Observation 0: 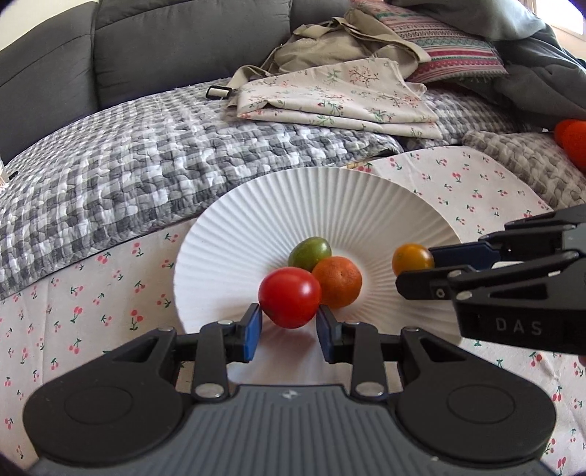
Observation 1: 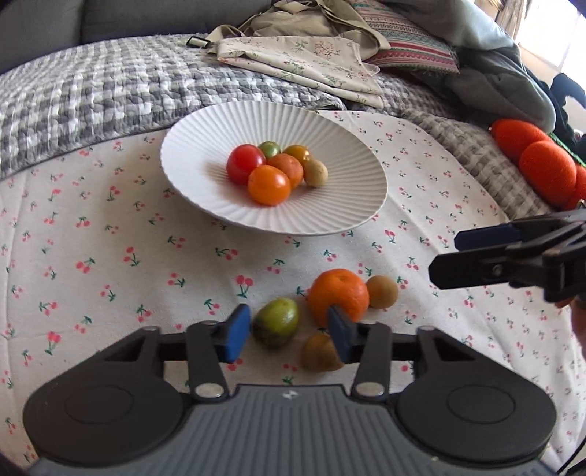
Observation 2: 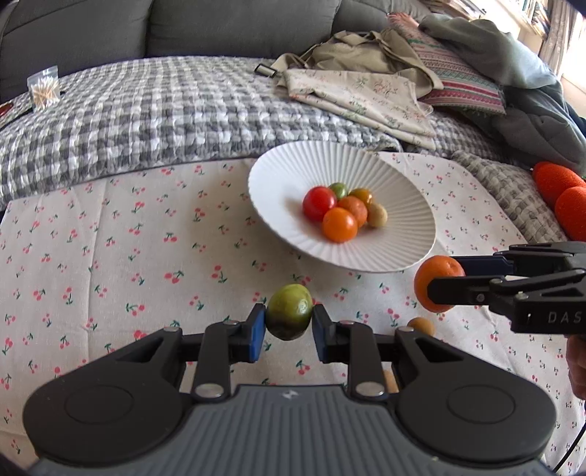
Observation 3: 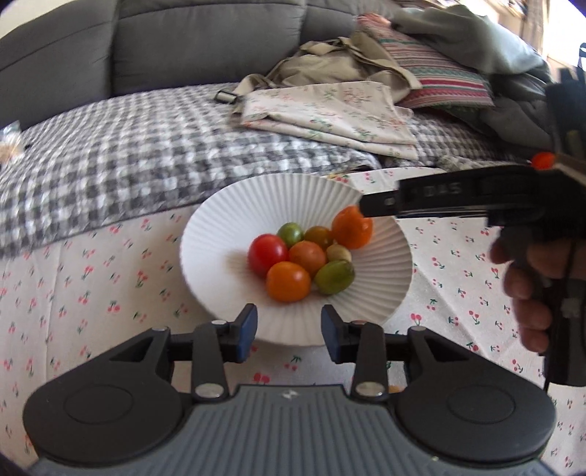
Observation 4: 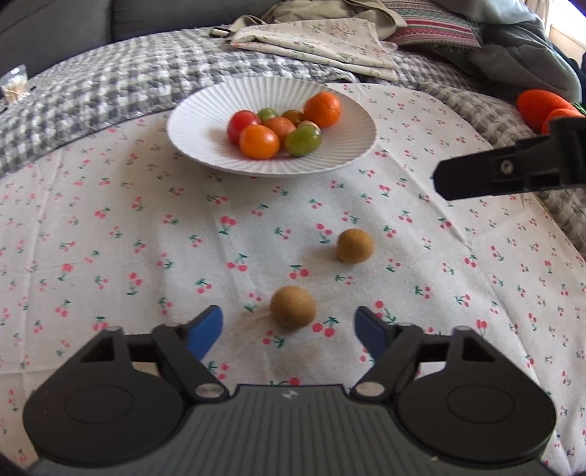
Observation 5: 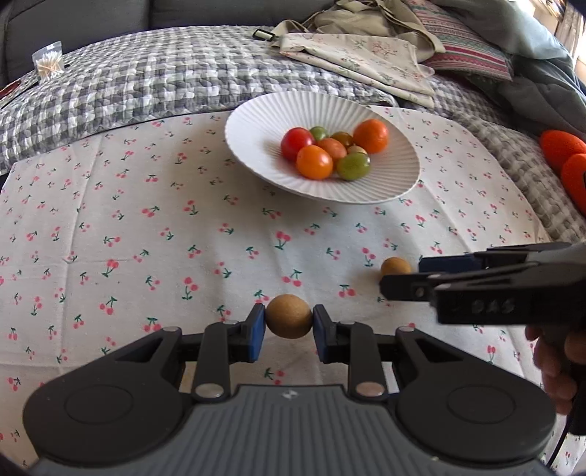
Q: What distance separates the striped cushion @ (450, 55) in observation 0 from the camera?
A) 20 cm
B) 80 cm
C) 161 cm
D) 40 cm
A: D)
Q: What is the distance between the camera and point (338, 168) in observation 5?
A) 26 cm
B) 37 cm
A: A)
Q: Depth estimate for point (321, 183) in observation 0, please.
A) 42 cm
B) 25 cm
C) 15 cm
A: B)
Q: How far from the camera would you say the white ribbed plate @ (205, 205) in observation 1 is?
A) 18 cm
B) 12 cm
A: A)
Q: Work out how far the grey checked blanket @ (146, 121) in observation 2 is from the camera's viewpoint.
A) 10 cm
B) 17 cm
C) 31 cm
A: C)
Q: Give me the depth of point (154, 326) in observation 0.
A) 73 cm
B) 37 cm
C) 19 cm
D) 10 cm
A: C)
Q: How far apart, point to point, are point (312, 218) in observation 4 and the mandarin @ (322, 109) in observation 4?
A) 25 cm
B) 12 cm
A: B)
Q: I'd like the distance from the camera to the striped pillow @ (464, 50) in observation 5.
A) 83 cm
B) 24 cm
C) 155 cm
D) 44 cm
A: D)
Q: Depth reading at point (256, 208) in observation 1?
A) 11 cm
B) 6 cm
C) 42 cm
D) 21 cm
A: D)
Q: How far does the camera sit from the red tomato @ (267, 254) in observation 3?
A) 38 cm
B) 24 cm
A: B)
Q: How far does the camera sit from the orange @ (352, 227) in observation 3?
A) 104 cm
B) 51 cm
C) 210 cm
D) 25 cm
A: D)
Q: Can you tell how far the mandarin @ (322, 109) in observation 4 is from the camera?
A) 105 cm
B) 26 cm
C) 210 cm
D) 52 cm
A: B)
